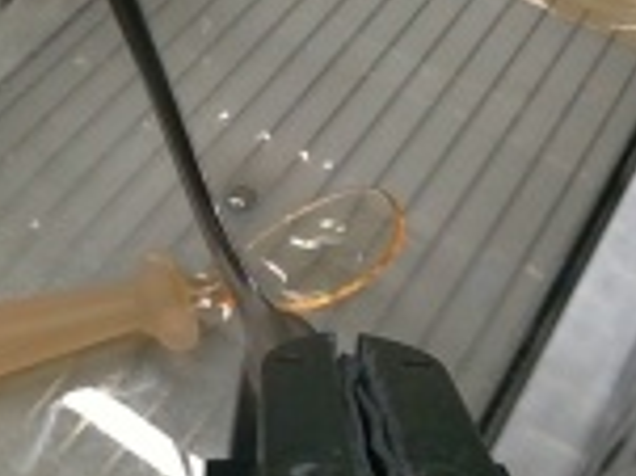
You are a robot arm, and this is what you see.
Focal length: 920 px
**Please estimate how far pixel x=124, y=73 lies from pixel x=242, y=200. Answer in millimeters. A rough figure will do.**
53 mm

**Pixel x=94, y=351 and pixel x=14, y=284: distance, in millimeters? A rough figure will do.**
27 mm

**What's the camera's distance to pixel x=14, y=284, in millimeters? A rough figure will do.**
208 mm

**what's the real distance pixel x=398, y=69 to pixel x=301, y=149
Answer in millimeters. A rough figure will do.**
40 mm

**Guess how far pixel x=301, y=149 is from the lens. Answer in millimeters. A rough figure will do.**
239 mm

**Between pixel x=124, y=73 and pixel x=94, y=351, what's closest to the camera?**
pixel x=94, y=351

